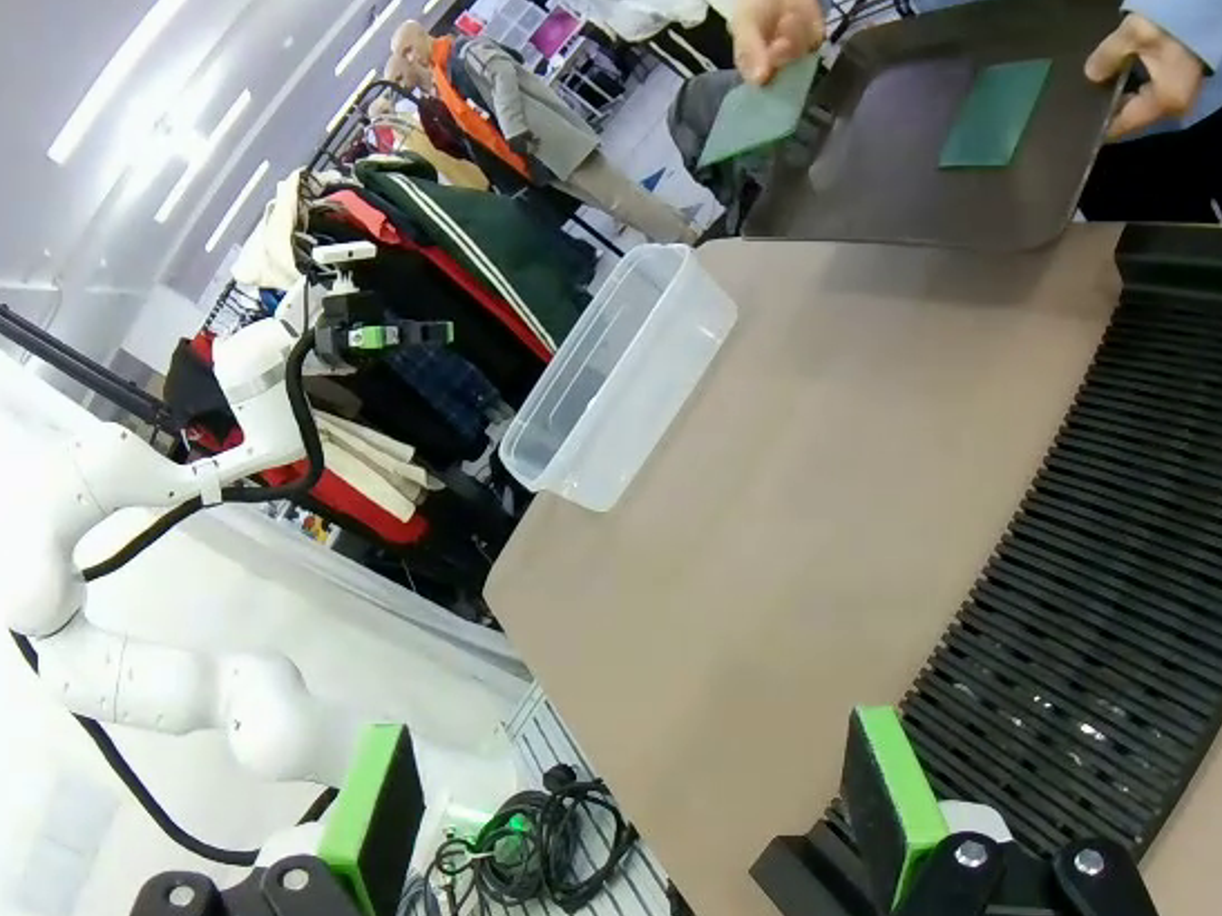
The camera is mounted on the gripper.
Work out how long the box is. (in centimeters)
29.7
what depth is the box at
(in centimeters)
85.1
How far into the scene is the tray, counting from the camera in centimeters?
66.3
